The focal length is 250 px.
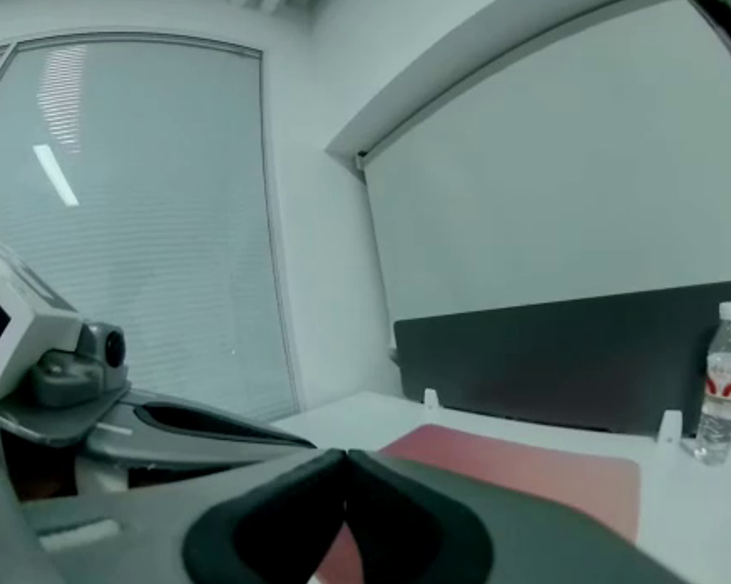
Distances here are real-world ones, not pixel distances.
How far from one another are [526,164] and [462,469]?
729 millimetres

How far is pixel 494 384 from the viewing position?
0.507 metres

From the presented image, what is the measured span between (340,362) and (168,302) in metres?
0.609

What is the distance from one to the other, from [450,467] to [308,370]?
0.573 meters

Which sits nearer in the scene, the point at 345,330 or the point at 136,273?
the point at 136,273

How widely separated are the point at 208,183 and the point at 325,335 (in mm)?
671

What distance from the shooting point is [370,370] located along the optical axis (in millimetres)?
977

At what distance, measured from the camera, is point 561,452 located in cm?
32.3

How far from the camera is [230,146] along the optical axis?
0.811m

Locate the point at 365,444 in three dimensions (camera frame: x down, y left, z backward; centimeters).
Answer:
(33.4, -0.4, -49.7)

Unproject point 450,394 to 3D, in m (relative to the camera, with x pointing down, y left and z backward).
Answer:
(0.255, -0.221, -0.599)

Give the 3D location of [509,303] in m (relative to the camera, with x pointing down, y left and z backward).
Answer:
(0.025, -0.398, -0.658)

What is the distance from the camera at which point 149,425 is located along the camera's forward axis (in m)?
0.071

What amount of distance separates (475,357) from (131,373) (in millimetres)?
898

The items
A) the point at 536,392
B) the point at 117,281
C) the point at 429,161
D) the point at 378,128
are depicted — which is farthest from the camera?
the point at 378,128

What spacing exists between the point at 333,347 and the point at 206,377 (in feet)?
1.450

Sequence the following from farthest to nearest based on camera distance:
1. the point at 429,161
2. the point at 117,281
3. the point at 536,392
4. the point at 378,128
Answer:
the point at 378,128, the point at 429,161, the point at 117,281, the point at 536,392

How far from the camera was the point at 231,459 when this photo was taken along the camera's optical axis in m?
0.074

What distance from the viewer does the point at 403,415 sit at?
2.053 feet

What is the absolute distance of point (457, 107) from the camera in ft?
2.389

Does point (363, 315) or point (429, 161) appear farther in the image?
point (363, 315)

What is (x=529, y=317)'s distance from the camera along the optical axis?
0.446m

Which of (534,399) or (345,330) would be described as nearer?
(534,399)
